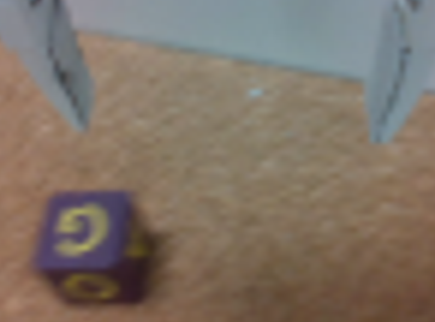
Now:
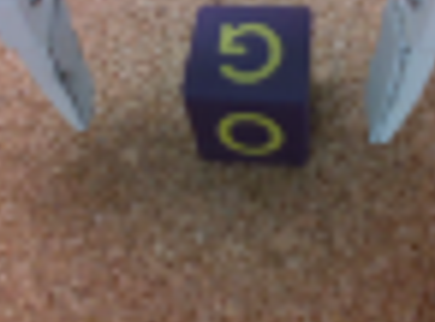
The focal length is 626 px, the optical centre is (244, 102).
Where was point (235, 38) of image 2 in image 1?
[75, 217]
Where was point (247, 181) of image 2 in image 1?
[97, 320]
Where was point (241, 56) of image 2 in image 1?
[77, 231]
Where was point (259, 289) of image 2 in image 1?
out of view
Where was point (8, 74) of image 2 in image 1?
out of view
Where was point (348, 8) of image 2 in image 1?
[184, 170]
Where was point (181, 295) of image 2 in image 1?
out of view
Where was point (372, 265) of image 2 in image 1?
out of view
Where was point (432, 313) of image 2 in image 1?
out of view
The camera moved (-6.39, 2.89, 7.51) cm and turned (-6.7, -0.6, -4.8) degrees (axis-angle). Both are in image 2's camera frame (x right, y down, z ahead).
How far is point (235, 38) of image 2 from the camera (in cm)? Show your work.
Match in image 1: (75, 217)
Lens distortion: small
Without the rotation = (75, 217) rotated by (6.7, 0.6, 4.8) degrees = (78, 128)
Parallax in x = 78 - 235 = -157 px
Pixels from centre = 78 - 244 = -166 px
Depth = (focal length * move right - pixels from centre * move ahead) / parallax = (626 * (-6.39) - (-166) * 7.51) / (-157) = (-4000.14 - (-1246.66)) / (-157) = -2753.48 / (-157) = 17.5 cm
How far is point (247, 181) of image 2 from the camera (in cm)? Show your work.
Match in image 1: (97, 320)
Lens distortion: small
Without the rotation = (97, 320) rotated by (6.7, 0.6, 4.8) degrees = (94, 228)
Parallax in x = 94 - 247 = -153 px
Pixels from centre = 94 - 244 = -150 px
Depth = (focal length * move right - pixels from centre * move ahead) / parallax = (626 * (-6.39) - (-150) * 7.51) / (-153) = (-4000.14 - (-1126.5)) / (-153) = -2873.64 / (-153) = 18.8 cm
